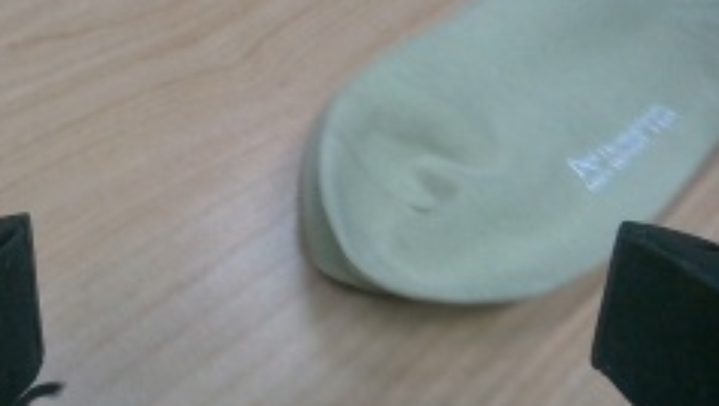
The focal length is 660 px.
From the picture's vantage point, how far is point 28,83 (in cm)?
18.0

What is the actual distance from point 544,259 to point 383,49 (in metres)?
0.082

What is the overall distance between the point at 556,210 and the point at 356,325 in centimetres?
6.4

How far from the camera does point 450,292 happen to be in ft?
0.518

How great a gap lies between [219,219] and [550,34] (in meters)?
0.122

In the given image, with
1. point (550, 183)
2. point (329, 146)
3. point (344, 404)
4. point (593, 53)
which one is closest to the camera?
point (344, 404)

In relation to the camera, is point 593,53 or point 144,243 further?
point 593,53

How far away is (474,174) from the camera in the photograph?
7.16 inches

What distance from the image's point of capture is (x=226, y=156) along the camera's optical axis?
0.176m

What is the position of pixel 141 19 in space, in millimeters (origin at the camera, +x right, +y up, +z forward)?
(-69, 58, 203)

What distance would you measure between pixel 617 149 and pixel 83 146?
0.149 metres

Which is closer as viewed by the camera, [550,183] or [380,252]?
[380,252]

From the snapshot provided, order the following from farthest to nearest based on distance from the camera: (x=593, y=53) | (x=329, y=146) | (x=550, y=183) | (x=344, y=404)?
(x=593, y=53)
(x=550, y=183)
(x=329, y=146)
(x=344, y=404)

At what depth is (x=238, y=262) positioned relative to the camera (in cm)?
15.8

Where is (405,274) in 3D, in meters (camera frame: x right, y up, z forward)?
(0.010, -0.017, 0.159)

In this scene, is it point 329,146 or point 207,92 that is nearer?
point 329,146

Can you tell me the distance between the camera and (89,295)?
14.6 cm

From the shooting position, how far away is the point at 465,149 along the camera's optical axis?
0.185m

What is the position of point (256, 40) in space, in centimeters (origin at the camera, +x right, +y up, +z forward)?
(-3.2, 5.0, 20.5)

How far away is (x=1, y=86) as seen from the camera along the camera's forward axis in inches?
7.00

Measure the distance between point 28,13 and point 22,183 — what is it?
68 millimetres

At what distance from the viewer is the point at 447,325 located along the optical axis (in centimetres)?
15.8

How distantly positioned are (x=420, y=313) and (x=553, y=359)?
1.25 inches
